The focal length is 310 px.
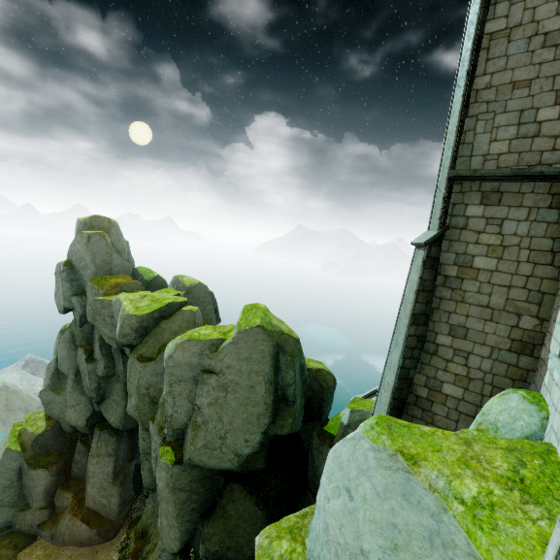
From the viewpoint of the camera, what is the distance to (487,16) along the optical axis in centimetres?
870

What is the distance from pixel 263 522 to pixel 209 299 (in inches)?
451

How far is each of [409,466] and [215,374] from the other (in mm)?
7078

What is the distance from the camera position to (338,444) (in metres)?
6.57

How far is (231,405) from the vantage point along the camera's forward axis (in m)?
10.5

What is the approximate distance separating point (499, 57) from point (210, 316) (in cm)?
1635

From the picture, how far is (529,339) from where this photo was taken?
8415 millimetres

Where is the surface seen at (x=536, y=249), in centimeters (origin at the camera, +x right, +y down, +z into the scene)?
(675, -77, 827)

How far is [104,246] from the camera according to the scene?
1867cm

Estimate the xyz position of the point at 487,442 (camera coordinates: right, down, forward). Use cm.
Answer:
(368, 289, 545)

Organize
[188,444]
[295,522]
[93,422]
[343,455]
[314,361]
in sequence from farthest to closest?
[93,422], [314,361], [188,444], [295,522], [343,455]

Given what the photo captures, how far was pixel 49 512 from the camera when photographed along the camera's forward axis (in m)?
19.5

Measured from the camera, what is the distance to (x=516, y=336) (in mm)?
8563

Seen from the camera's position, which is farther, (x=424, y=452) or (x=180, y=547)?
(x=180, y=547)

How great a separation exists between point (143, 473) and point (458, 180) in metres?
18.0

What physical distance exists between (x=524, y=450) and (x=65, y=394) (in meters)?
23.5

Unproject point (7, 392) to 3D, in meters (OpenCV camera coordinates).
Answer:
(-40.67, 16.90, 45.41)

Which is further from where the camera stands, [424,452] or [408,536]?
[424,452]

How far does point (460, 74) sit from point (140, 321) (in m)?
14.7

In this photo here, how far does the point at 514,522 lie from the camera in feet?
12.7

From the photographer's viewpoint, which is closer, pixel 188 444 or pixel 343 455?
pixel 343 455

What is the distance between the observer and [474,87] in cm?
890

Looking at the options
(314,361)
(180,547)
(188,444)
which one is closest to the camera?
(188,444)
